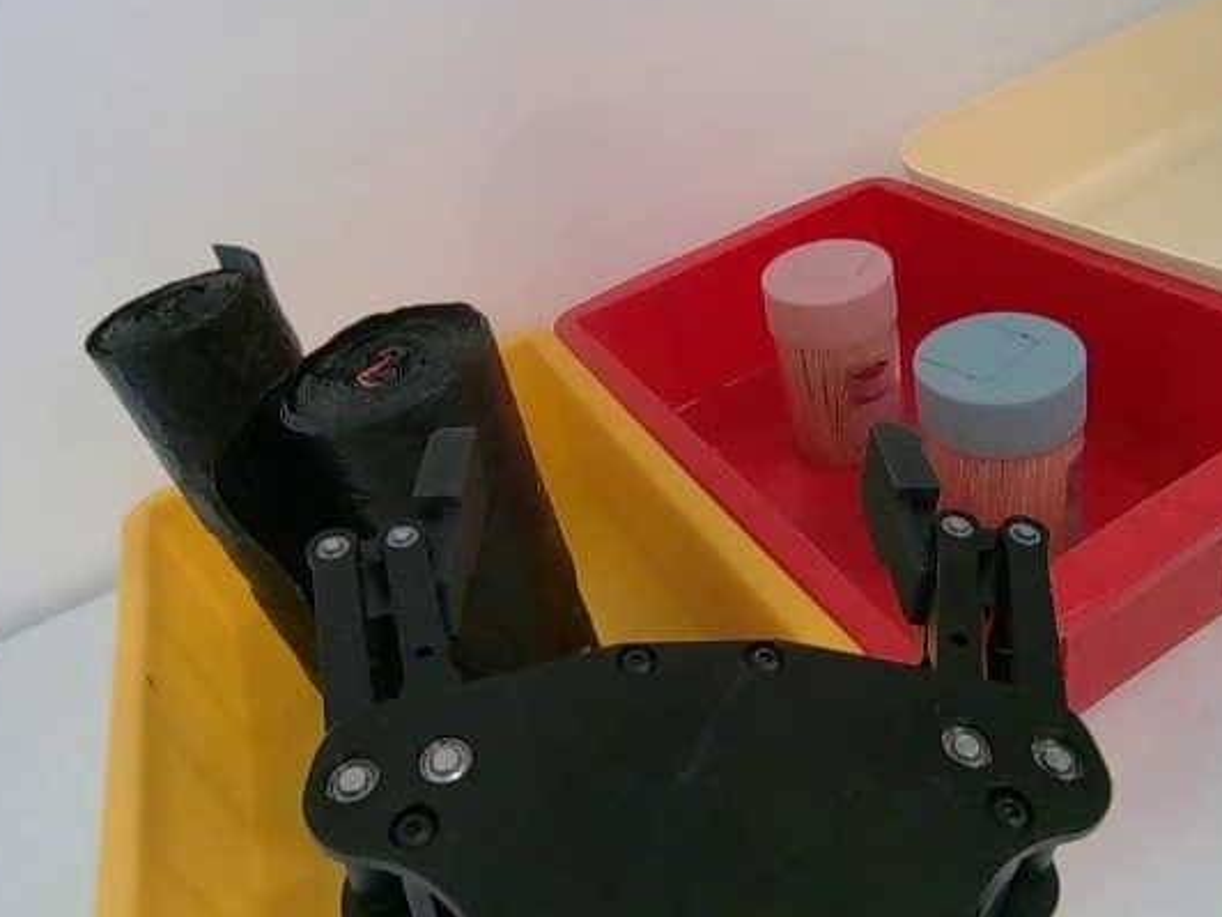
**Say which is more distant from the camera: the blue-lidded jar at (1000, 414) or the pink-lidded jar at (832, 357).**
the pink-lidded jar

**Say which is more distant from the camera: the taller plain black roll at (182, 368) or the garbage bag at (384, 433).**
the taller plain black roll

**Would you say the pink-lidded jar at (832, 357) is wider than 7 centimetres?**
no

